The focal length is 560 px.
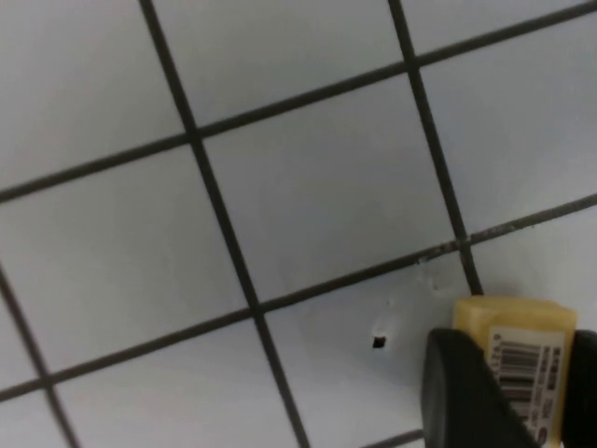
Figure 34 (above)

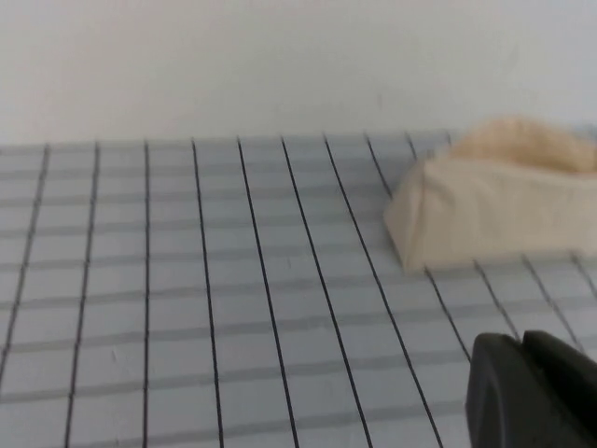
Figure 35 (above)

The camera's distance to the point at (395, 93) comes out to 58.5 centimeters.
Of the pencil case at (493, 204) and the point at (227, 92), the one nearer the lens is the pencil case at (493, 204).
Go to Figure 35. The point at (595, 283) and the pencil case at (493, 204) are 11.4 centimeters apart.
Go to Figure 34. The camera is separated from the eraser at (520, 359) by 11.1 centimeters.
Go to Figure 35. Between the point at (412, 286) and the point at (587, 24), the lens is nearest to the point at (412, 286).
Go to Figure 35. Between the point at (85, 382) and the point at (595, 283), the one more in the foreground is the point at (85, 382).
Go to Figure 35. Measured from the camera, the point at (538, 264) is 47.7 centimeters away.
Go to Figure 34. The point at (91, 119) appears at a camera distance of 11.8 centimeters.
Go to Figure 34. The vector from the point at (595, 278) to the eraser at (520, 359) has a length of 3.3 centimeters.
